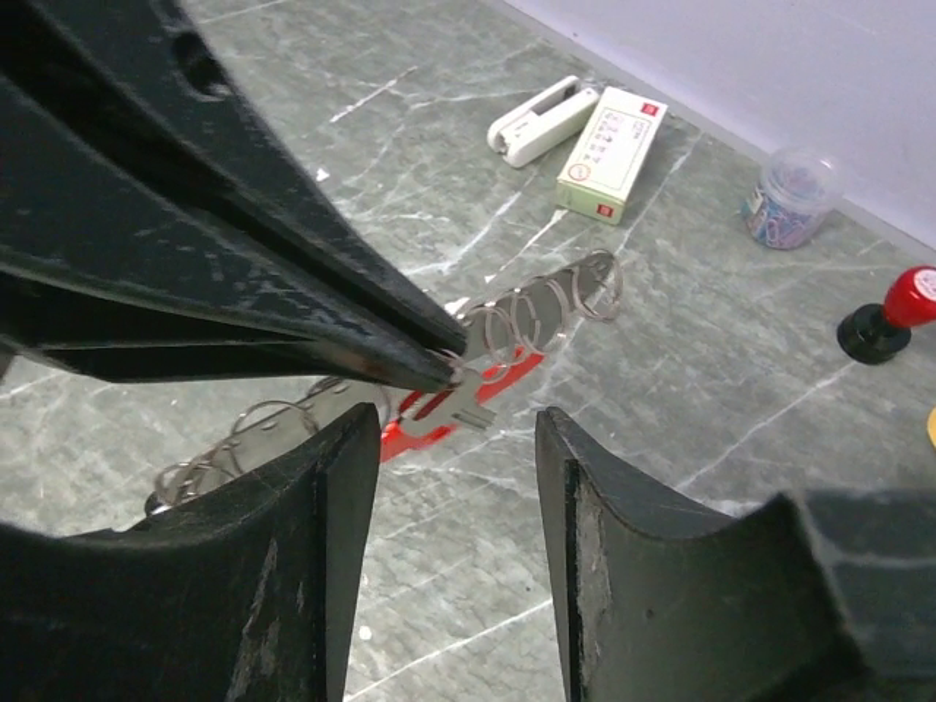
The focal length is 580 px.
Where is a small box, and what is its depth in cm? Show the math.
Position in the image: (595, 179)
Edge pixels: (578, 141), (640, 167)
Apparent span = sqrt((640 - 578)**2 + (167 - 141)**2) = 67 px
Real span ~ 5.4 cm
Distance from the camera = focal length * real span / apparent span = 580 * 5.4 / 67 = 46.7 cm
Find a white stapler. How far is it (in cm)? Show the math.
Position in the image: (553, 116)
Edge pixels: (496, 151), (594, 90)
Apparent span = sqrt((594 - 496)**2 + (151 - 90)**2) = 115 px
Real span ~ 10.2 cm
Distance from the camera = focal length * real span / apparent span = 580 * 10.2 / 115 = 51.4 cm
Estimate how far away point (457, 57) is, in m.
0.566
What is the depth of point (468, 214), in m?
0.477
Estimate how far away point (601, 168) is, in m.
0.451
